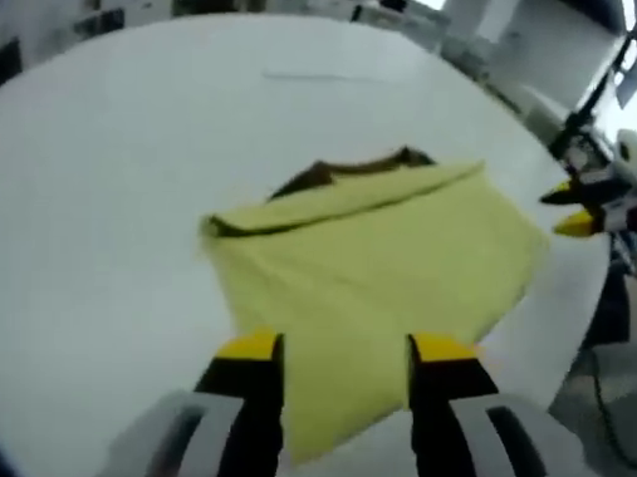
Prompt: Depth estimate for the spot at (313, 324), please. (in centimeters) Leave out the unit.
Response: 17.8

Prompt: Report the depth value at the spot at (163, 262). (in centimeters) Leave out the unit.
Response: 18.0

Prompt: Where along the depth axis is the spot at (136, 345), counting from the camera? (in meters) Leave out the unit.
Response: 0.142

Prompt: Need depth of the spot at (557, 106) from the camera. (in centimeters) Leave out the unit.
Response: 162.9

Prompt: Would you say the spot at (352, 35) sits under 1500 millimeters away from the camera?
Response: yes

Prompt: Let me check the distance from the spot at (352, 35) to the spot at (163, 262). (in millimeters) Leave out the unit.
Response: 839

